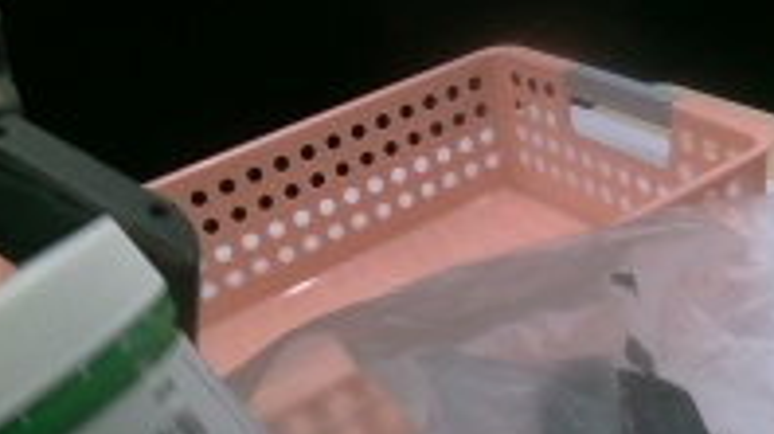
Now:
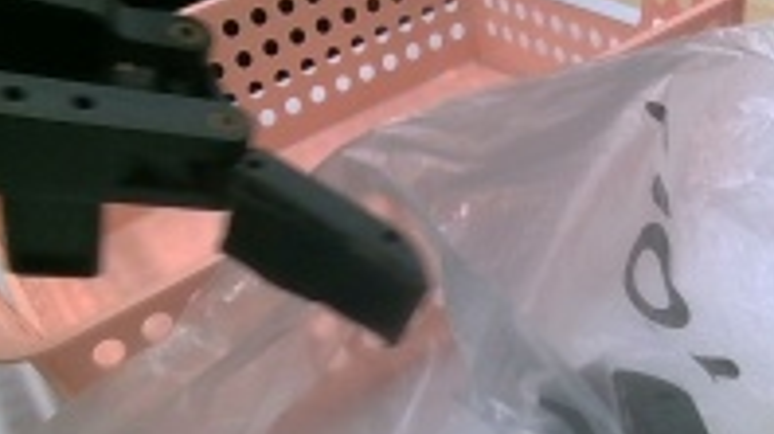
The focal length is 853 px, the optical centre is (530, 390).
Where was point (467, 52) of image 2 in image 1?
[500, 179]
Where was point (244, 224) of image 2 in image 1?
moved
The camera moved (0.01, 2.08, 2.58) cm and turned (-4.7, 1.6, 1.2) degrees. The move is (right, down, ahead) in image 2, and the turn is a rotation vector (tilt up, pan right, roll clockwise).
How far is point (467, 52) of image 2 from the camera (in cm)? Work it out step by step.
In image 1: (500, 179)
Lens distortion: small
With the camera's turn undone = (500, 179) rotated by (4.7, -1.6, -1.2) degrees = (470, 104)
Parallax in y = 104 - 52 = 52 px
Pixels from centre = 104 - 390 = -286 px
Depth = (focal length * move down - pixels from centre * move ahead) / parallax = (853 * 2.08 - (-286) * 2.58) / 52 = (1774.24 - (-737.88)) / 52 = 2512.12 / 52 = 48.3 cm
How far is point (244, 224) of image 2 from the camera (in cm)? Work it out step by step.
In image 1: it moved, so can't triangulate
Estimated depth ~ 15.4 cm
